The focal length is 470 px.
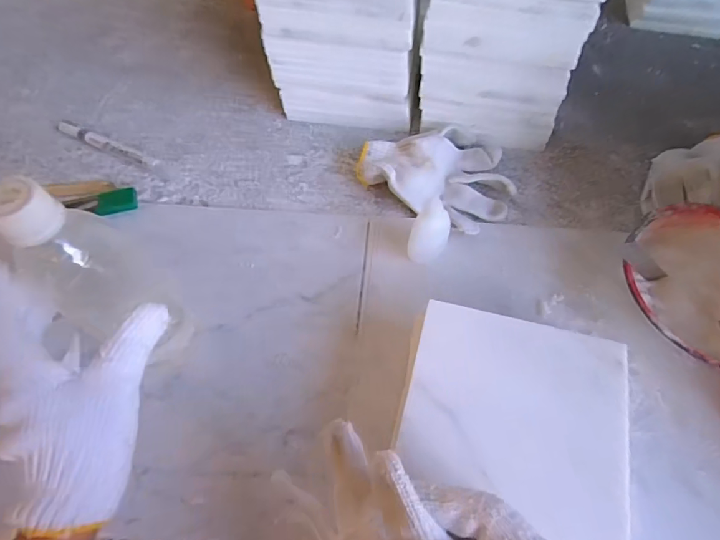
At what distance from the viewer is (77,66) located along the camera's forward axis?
671mm

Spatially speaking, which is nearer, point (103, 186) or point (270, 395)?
point (270, 395)

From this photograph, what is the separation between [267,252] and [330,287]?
0.077 meters

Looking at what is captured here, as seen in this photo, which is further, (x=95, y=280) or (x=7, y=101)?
(x=7, y=101)

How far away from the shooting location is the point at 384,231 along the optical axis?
0.482 meters

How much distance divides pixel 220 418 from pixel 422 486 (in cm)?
21.3

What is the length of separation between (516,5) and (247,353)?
401 millimetres

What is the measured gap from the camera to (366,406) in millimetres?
389

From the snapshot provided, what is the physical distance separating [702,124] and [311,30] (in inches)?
19.28

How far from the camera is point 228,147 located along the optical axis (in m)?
0.567

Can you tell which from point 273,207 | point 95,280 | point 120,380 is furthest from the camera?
point 273,207

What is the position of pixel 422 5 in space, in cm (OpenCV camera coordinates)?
(6.0, -24.8, 43.4)

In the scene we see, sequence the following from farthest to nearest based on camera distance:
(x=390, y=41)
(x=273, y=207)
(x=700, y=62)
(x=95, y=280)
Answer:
1. (x=700, y=62)
2. (x=273, y=207)
3. (x=390, y=41)
4. (x=95, y=280)

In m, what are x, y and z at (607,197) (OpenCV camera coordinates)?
(0.283, -0.082, 0.510)

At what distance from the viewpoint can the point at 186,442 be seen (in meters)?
0.386

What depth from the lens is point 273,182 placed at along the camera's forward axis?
53.7 cm

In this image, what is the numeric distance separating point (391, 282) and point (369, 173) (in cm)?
13.2

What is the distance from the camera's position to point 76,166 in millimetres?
556

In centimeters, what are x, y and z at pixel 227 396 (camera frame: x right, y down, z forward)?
(-11.1, 10.7, 40.4)

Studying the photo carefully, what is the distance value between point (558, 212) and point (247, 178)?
1.153 feet

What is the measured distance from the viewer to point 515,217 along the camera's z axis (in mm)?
502

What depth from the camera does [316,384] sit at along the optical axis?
407 millimetres

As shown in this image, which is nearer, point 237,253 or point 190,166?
point 237,253
